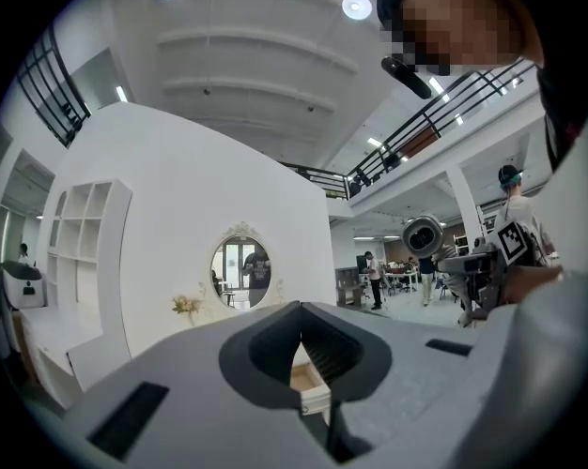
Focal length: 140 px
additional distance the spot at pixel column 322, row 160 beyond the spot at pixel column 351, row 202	1.47 metres.
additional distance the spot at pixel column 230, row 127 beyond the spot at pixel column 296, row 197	2.78 metres.
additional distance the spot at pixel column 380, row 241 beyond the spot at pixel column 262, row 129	1.56 metres.
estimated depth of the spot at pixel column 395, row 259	5.55 metres.
